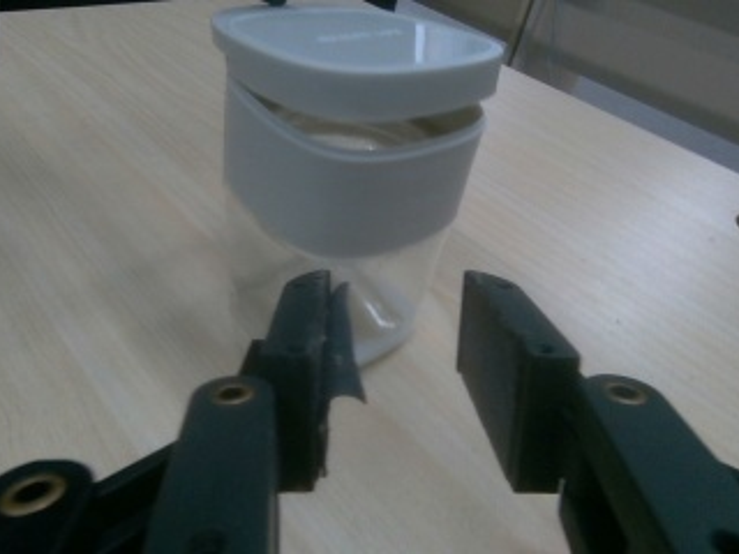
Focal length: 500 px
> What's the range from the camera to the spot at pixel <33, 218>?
239 millimeters
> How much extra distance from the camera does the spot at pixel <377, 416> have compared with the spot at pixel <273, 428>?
131 millimeters
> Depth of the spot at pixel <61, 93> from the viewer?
332 millimeters
